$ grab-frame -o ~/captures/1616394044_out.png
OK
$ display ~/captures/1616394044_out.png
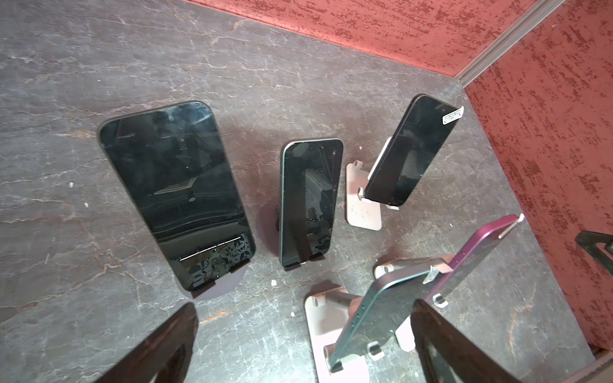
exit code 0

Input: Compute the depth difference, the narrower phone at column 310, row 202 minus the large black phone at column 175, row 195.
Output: 0.072 m
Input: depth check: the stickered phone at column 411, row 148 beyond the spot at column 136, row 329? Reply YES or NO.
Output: YES
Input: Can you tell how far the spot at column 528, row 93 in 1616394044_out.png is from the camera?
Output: 0.580 m
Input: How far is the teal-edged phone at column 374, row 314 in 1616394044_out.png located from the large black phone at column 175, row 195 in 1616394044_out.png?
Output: 0.176 m
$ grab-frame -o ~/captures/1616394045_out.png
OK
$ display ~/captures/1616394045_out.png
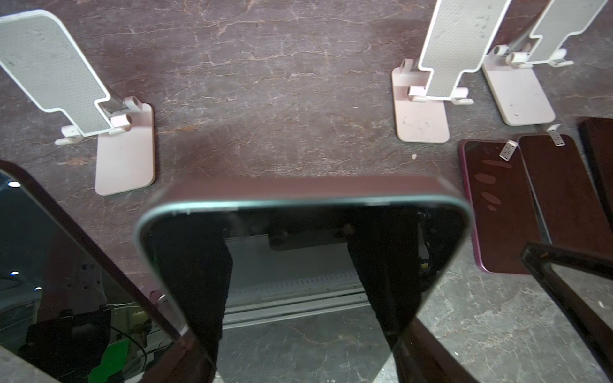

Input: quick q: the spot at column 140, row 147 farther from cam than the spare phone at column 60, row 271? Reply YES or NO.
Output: YES
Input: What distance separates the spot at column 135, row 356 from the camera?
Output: 0.144 m
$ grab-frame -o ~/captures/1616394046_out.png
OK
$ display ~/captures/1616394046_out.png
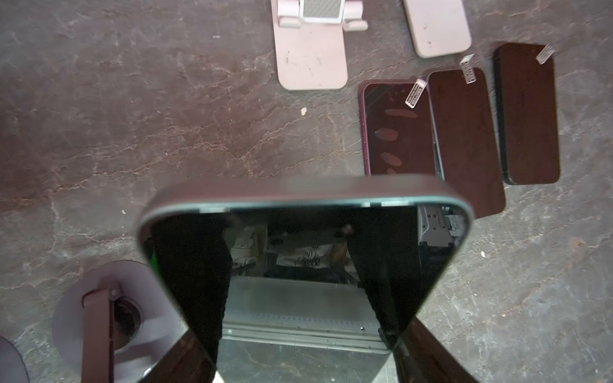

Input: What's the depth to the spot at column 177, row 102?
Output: 0.184 m
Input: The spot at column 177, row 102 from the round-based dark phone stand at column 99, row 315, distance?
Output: 0.159 m
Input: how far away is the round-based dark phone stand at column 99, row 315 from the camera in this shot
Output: 0.148 m
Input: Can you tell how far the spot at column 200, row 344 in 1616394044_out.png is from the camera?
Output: 0.234 m
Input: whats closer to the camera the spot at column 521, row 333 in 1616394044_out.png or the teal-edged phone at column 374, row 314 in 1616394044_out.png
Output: the teal-edged phone at column 374, row 314 in 1616394044_out.png
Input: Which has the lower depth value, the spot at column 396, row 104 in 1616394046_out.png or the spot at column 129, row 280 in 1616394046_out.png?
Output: the spot at column 129, row 280 in 1616394046_out.png
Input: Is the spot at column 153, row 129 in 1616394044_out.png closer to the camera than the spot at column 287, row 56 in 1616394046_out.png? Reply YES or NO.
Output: YES
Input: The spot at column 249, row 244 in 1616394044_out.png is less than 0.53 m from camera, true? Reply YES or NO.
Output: YES
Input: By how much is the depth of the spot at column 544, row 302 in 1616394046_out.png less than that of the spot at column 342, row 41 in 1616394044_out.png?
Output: 0.317 m
